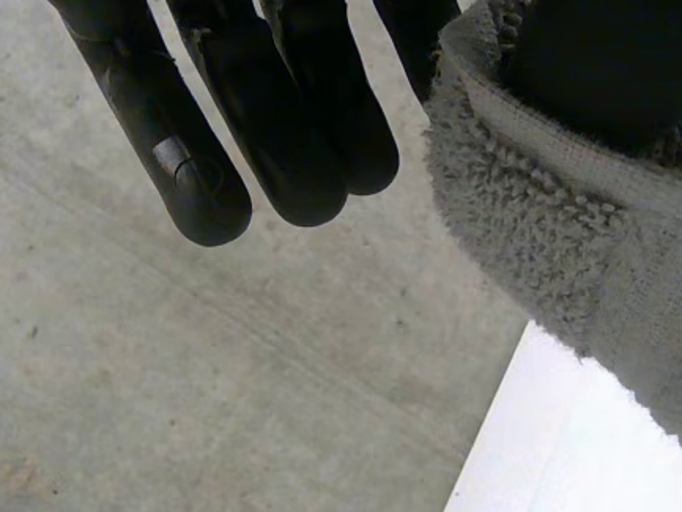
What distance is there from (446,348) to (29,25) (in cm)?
64.3

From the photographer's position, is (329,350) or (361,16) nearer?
(329,350)

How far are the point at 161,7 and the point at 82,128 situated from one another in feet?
0.65

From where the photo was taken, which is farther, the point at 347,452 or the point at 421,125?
the point at 421,125

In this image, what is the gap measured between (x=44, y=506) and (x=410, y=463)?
0.39 meters

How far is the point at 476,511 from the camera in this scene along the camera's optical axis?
2.147ft

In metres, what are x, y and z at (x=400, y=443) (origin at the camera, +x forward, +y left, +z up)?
(0.738, -0.072, -0.221)

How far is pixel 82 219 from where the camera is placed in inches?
27.72

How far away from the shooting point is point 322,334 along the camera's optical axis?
2.448 ft

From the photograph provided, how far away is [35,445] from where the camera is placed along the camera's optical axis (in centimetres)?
63.7

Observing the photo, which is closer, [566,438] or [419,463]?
[566,438]

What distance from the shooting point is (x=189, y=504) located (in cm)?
66.0

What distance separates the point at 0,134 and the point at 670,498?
28.95 inches

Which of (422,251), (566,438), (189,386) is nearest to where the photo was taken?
(566,438)

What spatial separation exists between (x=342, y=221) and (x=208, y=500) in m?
0.35

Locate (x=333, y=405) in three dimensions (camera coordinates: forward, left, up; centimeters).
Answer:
(72.8, 0.8, -17.3)

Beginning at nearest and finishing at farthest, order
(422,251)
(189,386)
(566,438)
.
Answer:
(566,438), (189,386), (422,251)

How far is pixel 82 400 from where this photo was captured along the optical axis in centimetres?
65.8

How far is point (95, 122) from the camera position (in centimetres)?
73.6

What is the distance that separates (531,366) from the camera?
0.73 meters

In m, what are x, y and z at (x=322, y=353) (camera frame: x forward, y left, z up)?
(0.740, 0.021, -0.115)

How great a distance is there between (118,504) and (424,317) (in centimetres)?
39.8

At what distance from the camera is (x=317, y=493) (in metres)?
0.70
